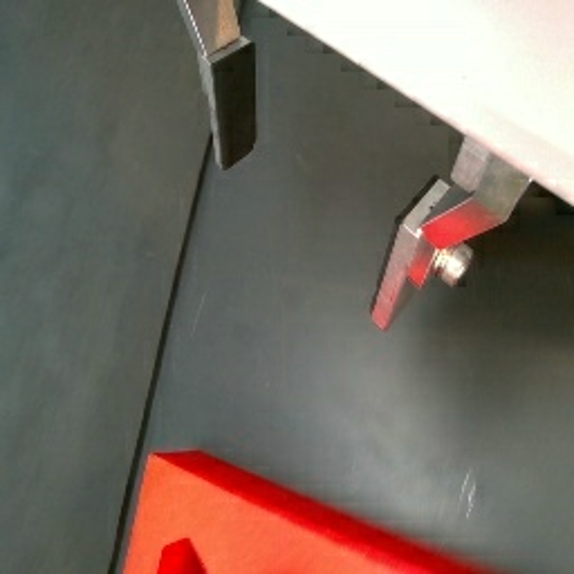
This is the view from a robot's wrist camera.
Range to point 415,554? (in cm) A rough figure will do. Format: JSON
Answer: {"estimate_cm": 18}
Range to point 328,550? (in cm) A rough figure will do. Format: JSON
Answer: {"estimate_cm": 17}
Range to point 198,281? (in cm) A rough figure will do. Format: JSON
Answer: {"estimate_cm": 30}
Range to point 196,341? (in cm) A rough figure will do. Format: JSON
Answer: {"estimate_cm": 28}
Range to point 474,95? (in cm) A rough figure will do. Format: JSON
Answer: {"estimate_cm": 6}
